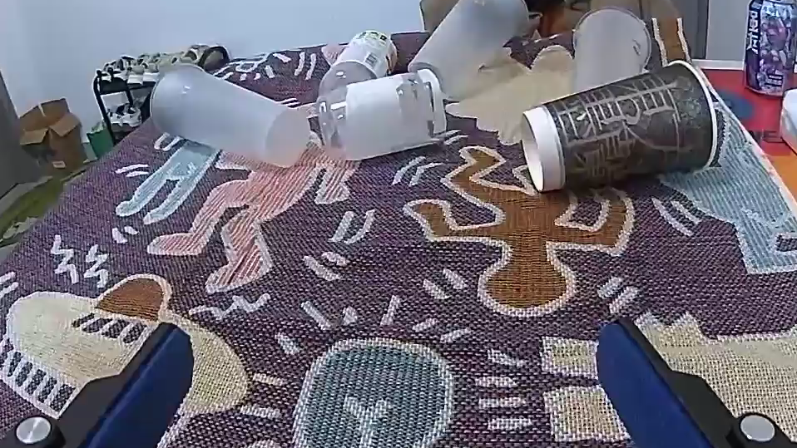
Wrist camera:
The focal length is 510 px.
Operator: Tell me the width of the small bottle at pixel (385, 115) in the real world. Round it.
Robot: 7cm.
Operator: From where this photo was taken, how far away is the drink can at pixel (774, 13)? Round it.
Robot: 42cm.
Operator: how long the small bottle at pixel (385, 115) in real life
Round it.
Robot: 11cm.
